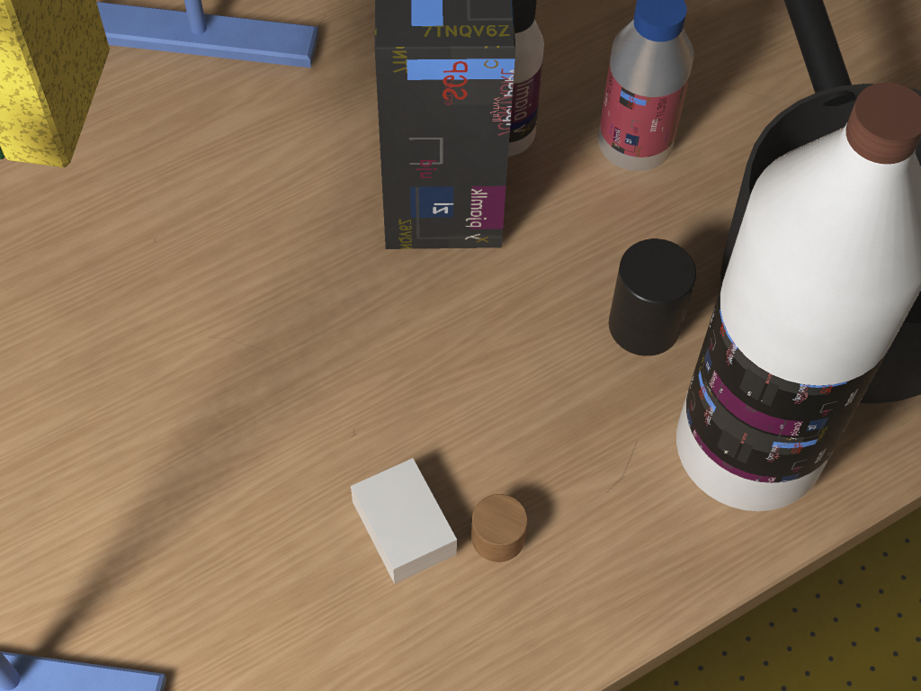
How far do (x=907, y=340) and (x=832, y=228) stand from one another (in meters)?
0.21

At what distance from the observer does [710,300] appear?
92.0 cm

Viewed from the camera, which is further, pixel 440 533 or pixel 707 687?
pixel 707 687

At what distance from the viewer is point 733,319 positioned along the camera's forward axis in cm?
71.7

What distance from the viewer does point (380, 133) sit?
0.83 metres

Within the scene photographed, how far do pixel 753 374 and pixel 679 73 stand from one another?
0.797 feet

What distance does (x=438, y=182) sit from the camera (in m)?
0.87

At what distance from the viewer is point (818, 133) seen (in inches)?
36.03

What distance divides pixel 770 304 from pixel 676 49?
260 millimetres

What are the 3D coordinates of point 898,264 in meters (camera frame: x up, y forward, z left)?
(0.035, 0.642, -0.191)

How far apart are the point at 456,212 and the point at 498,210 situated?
26 mm

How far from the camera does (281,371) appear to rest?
0.89m

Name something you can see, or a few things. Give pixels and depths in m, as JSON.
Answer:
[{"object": "bottle", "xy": [646, 86], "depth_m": 0.895}, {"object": "cylinder", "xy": [498, 527], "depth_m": 0.815}]

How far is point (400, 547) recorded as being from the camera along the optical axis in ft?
2.67

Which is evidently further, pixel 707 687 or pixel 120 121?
pixel 707 687

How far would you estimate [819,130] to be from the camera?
2.993 feet

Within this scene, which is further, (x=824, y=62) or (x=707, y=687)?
(x=707, y=687)

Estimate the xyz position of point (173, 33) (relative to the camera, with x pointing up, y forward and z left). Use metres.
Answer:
(0.213, 1.005, 0.196)
